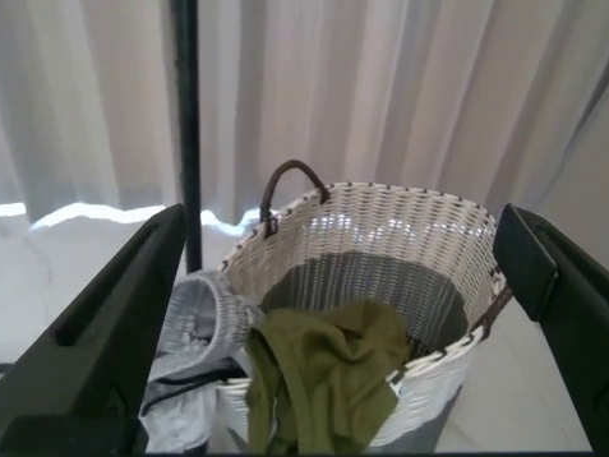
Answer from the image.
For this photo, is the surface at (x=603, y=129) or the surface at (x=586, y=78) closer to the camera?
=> the surface at (x=603, y=129)
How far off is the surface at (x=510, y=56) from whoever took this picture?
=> roughly 114.3 cm
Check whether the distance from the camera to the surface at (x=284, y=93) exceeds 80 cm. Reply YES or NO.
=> YES
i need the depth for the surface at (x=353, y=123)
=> roughly 122.5 cm
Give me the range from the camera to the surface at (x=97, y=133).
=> roughly 117.7 cm
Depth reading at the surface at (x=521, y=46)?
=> roughly 113.0 cm
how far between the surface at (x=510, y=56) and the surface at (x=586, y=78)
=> roughly 26.7 cm
